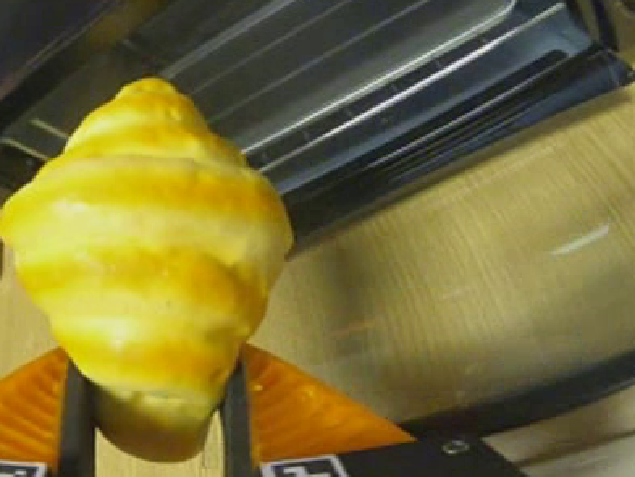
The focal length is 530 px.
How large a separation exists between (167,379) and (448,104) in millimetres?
225

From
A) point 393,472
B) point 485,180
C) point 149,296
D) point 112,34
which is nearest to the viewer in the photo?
point 393,472

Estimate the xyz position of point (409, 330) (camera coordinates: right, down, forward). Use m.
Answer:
(0.047, 0.051, 0.253)

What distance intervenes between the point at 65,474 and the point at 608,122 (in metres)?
0.28

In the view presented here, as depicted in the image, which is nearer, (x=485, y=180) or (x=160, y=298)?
(x=160, y=298)

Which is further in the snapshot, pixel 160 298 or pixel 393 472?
pixel 160 298

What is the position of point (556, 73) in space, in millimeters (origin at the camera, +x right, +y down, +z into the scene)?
(127, -86, 237)

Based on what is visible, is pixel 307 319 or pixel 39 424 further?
pixel 307 319

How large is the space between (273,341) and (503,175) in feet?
0.53

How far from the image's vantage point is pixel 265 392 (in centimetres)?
11.9

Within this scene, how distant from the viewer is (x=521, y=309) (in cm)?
22.8

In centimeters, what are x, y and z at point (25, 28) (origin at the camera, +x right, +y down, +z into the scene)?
(-41.7, -35.4, 63.1)

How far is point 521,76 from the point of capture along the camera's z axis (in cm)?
24.7

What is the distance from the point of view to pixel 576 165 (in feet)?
0.80

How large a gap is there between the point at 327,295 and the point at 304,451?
0.655 feet

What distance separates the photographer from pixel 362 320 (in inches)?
10.70

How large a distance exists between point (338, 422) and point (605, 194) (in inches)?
7.54

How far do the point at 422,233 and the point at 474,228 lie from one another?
0.096ft

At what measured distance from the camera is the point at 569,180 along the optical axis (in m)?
0.24

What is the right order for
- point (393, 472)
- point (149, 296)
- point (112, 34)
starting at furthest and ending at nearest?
point (112, 34)
point (149, 296)
point (393, 472)

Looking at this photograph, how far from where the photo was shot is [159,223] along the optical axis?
10.7 centimetres

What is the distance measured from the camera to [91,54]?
0.630 ft

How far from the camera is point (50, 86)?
0.20m
